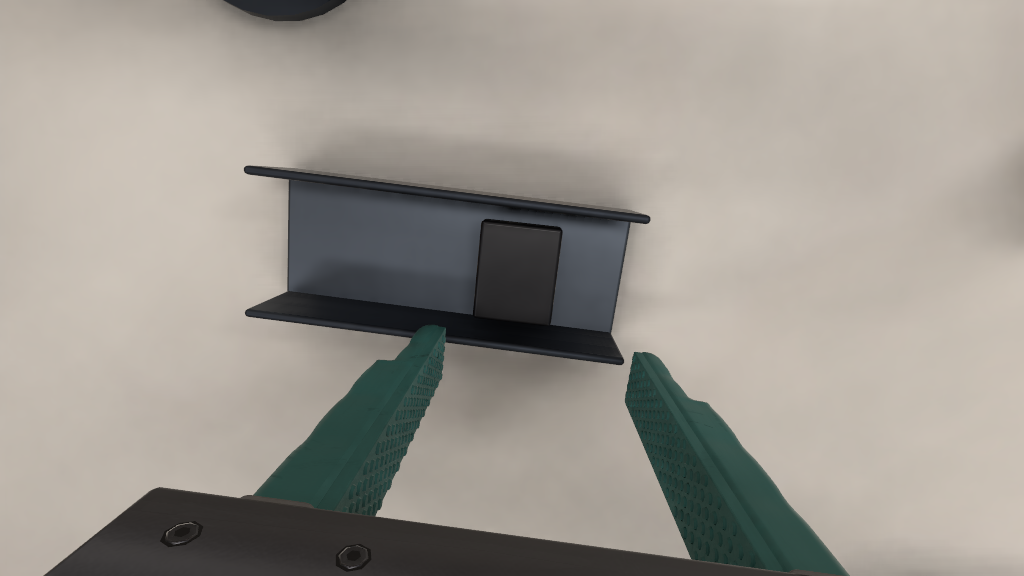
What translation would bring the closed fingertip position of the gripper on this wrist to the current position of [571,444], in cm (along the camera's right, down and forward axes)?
(2.5, 5.9, 7.2)

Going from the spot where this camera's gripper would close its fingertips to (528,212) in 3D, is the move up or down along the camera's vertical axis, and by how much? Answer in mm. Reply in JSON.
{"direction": "up", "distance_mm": 72}

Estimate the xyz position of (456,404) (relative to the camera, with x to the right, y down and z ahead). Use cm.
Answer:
(-3.2, 6.8, 27.5)

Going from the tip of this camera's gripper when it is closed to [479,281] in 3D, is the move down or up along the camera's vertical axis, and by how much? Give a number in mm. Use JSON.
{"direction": "up", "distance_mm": 37}

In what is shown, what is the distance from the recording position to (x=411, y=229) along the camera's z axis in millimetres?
247

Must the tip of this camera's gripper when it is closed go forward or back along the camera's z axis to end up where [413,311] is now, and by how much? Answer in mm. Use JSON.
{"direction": "forward", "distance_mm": 43}

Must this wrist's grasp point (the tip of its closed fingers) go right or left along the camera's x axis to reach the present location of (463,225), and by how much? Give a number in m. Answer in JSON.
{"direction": "left", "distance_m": 0.036}

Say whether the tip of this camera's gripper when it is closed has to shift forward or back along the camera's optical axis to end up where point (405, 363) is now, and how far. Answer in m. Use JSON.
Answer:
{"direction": "back", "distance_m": 0.048}

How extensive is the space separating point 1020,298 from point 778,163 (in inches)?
5.88

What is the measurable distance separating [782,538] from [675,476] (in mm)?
43

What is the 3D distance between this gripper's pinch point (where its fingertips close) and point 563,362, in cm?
6.4

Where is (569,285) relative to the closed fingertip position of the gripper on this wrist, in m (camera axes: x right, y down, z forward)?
(0.020, -0.035, 0.045)

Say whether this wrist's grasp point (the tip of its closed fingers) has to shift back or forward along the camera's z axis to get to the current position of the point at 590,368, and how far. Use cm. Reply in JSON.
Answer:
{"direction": "forward", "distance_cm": 6.1}

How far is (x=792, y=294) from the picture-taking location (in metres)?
0.252

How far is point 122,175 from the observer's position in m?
0.254

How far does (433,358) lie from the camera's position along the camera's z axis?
180mm

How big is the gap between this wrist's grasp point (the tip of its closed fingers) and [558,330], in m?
0.045

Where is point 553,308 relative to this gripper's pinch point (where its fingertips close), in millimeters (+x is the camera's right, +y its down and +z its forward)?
(12, -22, 48)

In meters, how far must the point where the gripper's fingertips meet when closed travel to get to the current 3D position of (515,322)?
0.037

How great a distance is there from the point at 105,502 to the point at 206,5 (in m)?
0.306
